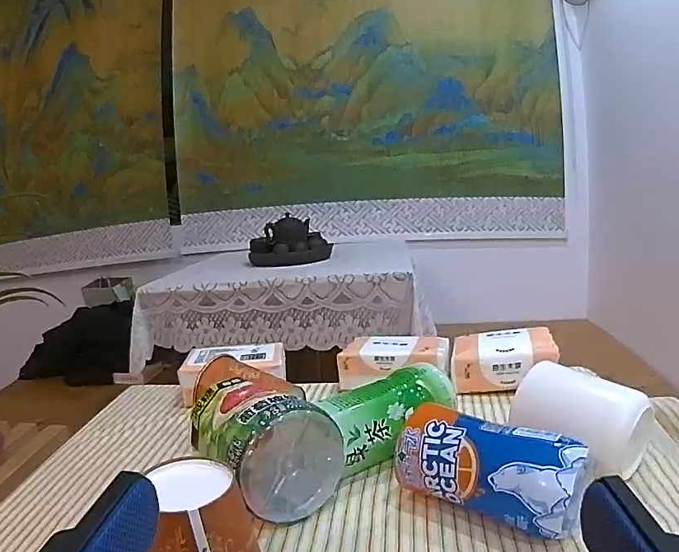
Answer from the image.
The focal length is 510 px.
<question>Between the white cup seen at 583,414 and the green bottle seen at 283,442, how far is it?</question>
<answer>0.20 metres</answer>
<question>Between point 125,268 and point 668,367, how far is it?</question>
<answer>1.95 metres</answer>
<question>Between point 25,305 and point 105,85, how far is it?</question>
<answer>1.03 metres</answer>
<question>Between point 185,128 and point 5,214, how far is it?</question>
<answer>0.97 metres</answer>
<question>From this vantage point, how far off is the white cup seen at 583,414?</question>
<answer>0.31 metres</answer>
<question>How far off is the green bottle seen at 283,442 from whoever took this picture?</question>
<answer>0.30 metres</answer>
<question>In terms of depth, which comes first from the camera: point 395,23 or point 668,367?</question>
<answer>point 668,367</answer>
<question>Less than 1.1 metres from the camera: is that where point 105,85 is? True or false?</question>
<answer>false</answer>
